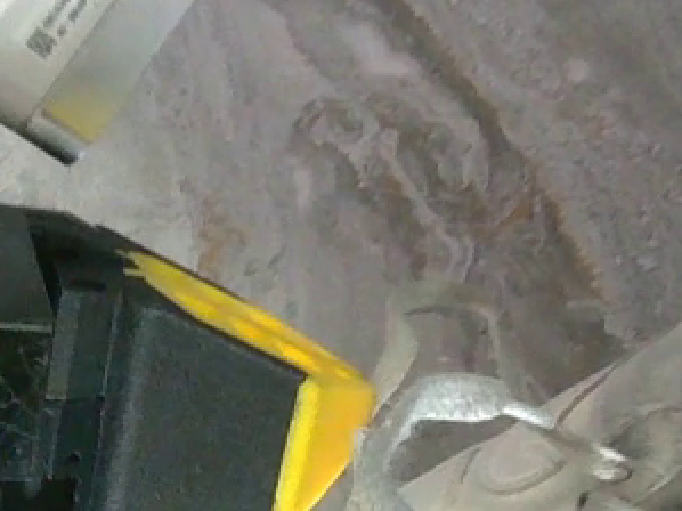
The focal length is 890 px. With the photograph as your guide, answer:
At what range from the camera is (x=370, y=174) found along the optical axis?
34.8 centimetres

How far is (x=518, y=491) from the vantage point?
0.725ft

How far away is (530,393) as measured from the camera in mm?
302

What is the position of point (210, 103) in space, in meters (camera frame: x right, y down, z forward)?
(-0.054, -0.063, 0.377)

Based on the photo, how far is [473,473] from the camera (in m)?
0.247

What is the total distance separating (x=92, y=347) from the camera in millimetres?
152

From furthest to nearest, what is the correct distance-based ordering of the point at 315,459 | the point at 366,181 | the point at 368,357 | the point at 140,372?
the point at 366,181 > the point at 368,357 > the point at 315,459 > the point at 140,372

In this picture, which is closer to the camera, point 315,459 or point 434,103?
point 315,459

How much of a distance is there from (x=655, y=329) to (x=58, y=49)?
22.9 centimetres

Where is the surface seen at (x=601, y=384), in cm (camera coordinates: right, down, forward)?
(6.6, 3.3, 22.1)

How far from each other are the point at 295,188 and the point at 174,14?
21.5 cm

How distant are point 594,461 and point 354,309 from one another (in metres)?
0.149

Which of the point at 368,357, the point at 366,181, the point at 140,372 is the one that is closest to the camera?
the point at 140,372

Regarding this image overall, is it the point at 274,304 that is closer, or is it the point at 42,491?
the point at 42,491

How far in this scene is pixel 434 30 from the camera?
365 mm

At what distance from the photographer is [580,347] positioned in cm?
30.3

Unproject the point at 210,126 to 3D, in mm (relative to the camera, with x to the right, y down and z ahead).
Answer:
(-53, -53, 373)

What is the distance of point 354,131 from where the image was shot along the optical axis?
14.03 inches

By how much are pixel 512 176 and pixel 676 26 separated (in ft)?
0.290

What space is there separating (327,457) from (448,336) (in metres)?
0.142

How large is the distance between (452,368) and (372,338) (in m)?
0.031

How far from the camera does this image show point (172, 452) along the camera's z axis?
0.520 ft

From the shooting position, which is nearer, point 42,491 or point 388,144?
point 42,491
